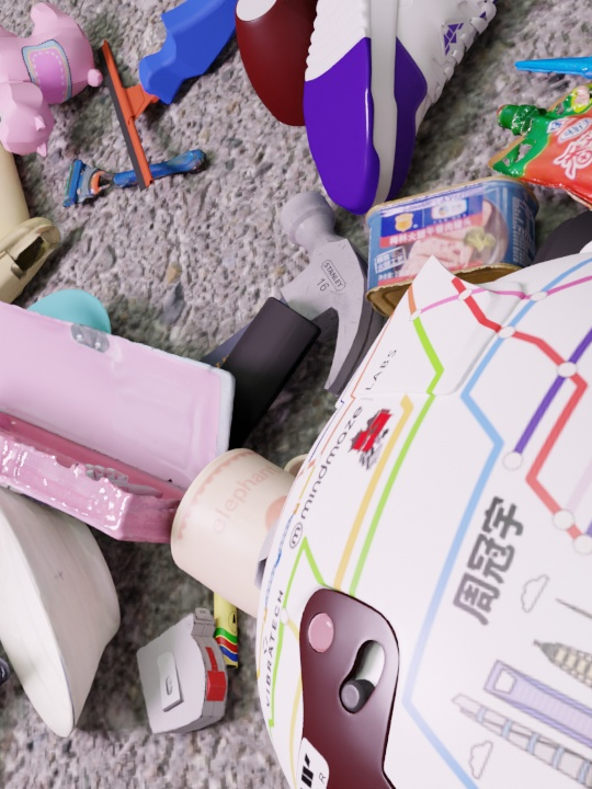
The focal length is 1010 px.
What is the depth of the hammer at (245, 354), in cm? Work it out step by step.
Edge pixels: (31, 311), (318, 195)
True size across the view ≈ 21.2 cm
Apparent size = √((318 − 31)² + (311 − 195)²) = 310 px
Depth = focal length × true size ÷ apparent size = 1010 × 21.2 ÷ 310 = 69.1 cm
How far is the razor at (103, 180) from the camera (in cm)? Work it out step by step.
Edge pixels: (64, 196), (206, 156)
True size across the view ≈ 12.1 cm
Apparent size = √((206 − 64)² + (196 − 156)²) = 148 px
Depth = focal length × true size ÷ apparent size = 1010 × 12.1 ÷ 148 = 82.6 cm
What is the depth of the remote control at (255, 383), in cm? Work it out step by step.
Edge pixels: (312, 321), (227, 446)
True size across the view ≈ 9.5 cm
Apparent size = √((312 − 227)² + (446 − 321)²) = 151 px
Depth = focal length × true size ÷ apparent size = 1010 × 9.5 ÷ 151 = 63.5 cm
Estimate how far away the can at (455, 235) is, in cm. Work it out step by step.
Edge pixels: (368, 265), (539, 207)
True size across the view ≈ 10.7 cm
Apparent size = √((539 − 368)² + (265 − 207)²) = 181 px
Depth = focal length × true size ÷ apparent size = 1010 × 10.7 ÷ 181 = 59.7 cm
